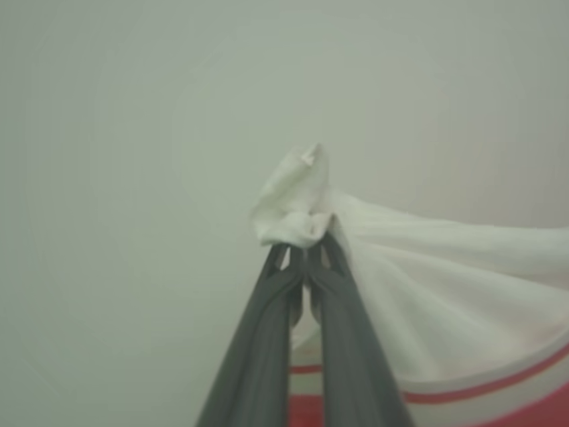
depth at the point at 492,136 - 317 millimeters
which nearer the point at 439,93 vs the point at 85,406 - the point at 85,406
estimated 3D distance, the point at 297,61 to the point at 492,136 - 215 millimeters
